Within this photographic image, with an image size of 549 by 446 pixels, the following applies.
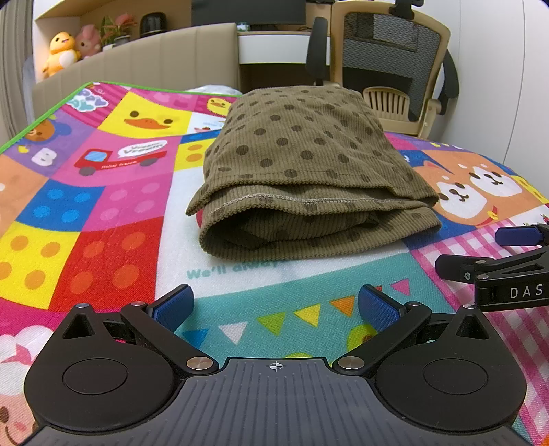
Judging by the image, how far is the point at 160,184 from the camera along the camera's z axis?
0.266 meters

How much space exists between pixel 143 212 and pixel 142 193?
41 mm

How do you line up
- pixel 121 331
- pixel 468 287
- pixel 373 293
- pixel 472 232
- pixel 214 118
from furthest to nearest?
pixel 214 118, pixel 472 232, pixel 468 287, pixel 373 293, pixel 121 331

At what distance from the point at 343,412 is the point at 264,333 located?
3.69 inches

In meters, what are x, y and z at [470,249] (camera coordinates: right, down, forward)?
(0.171, 0.021, 0.182)

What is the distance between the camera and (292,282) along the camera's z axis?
6.35 inches

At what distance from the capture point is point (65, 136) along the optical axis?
1.005ft

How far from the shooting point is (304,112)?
22.3 cm

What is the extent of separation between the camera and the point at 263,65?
1.187m

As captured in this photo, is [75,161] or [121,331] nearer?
[121,331]

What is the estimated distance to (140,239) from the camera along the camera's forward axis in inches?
7.54

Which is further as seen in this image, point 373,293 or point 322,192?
point 322,192

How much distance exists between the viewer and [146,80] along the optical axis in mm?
989

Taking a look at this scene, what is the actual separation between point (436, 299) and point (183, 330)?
16.1 cm

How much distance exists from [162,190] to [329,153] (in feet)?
0.580

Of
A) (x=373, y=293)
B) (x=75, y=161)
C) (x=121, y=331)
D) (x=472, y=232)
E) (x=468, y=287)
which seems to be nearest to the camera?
(x=121, y=331)

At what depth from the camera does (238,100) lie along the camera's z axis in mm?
278

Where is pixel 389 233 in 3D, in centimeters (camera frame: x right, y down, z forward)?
(8.5, 0.5, 18.5)

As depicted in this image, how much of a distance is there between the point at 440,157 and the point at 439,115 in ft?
2.556

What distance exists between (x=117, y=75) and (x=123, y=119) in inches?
35.18

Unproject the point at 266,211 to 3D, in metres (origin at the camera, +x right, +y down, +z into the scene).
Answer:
(-0.008, -0.011, 0.173)

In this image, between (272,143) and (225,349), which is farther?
(272,143)

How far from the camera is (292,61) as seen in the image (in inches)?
41.14
